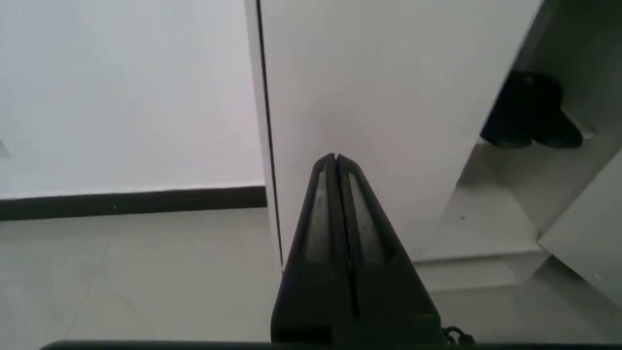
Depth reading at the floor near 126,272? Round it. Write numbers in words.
sixty-seven centimetres

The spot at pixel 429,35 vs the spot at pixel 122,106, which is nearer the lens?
the spot at pixel 429,35

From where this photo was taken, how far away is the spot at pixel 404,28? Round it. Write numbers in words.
twenty-six centimetres

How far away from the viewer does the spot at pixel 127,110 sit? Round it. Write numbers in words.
fifty-nine centimetres

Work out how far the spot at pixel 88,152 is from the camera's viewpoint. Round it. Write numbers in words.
sixty-five centimetres

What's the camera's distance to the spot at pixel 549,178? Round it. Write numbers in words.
fifty-five centimetres

